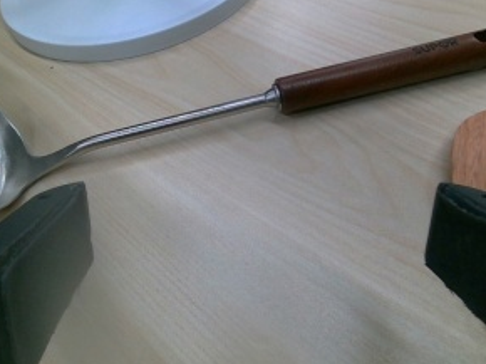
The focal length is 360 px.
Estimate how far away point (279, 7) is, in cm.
23.5
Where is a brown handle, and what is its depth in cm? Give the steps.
Position in the image: (470, 51)
Edge pixels: (400, 51), (408, 85)
Size in the image = √((408 - 400)² + (85 - 51)²) = 35 px
Real size ≈ 1.7 cm
Distance from the camera = focal length × real size / size in the image = 360 × 1.7 / 35 = 17.5 cm
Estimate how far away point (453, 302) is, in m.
0.125
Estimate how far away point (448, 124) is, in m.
0.166
